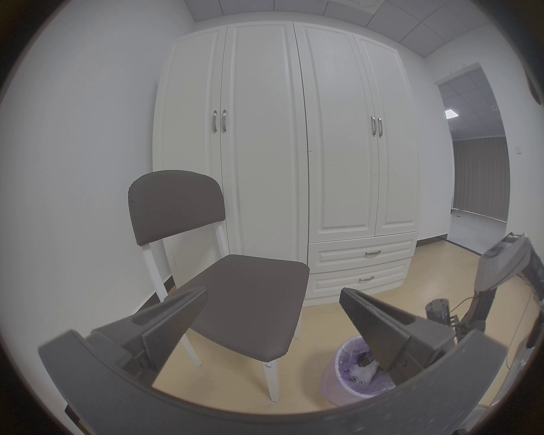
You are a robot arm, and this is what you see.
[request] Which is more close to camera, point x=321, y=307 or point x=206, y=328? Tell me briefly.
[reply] Point x=206, y=328, by the look of it.
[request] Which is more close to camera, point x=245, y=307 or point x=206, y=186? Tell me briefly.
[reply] Point x=245, y=307, by the look of it.
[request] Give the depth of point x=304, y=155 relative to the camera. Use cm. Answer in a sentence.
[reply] I'd say 63.3 cm.
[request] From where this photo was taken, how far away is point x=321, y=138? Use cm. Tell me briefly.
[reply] 61.6 cm, roughly.
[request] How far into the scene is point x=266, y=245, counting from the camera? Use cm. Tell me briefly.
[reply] 72.2 cm, roughly.
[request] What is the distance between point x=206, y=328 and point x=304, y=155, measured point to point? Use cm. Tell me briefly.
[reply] 71.5 cm
